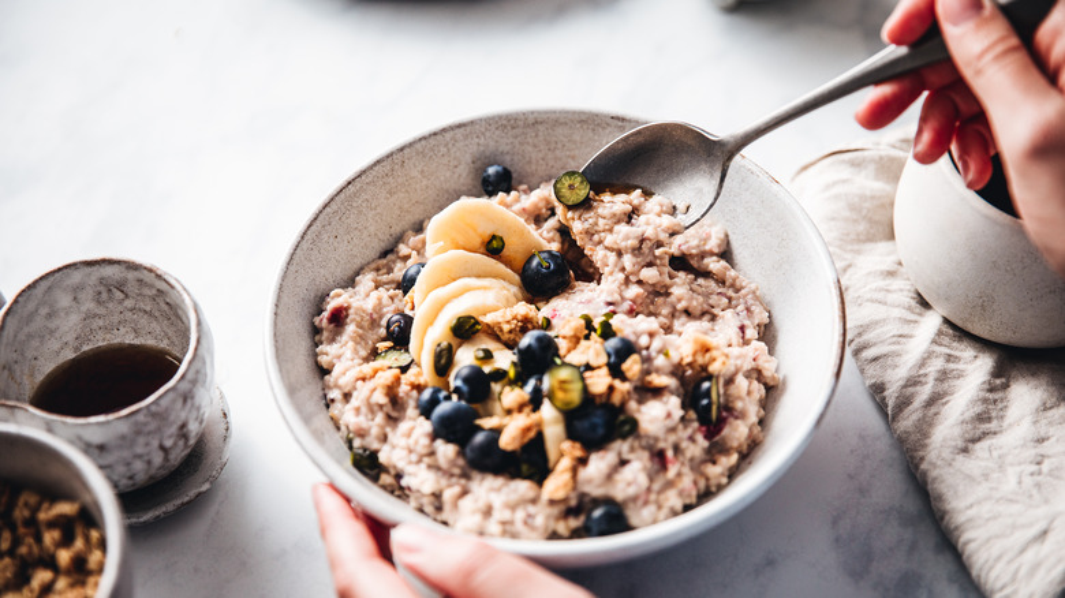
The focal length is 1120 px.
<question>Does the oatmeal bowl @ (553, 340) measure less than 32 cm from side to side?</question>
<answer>yes</answer>
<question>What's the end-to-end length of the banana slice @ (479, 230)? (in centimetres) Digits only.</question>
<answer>4</answer>
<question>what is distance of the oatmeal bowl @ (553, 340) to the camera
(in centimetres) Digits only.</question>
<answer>30</answer>
